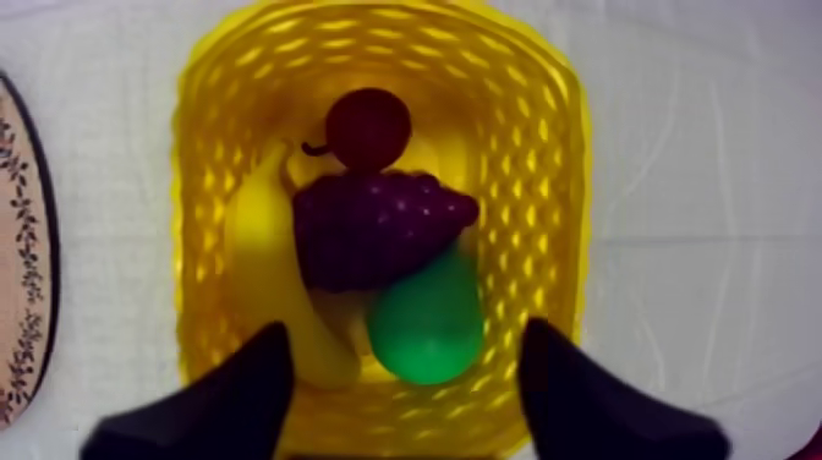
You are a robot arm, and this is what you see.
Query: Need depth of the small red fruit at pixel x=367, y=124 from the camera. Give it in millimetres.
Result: Looks like 240 mm.
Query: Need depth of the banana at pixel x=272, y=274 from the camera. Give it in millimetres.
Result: Looks like 211 mm.
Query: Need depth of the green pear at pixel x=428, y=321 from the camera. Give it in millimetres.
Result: Looks like 234 mm.
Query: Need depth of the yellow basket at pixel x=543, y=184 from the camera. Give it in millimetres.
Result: Looks like 236 mm.
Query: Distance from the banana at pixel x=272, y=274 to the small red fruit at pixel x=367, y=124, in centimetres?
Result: Close to 9.1 cm.
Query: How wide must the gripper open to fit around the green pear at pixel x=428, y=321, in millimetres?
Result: It's about 63 mm across.
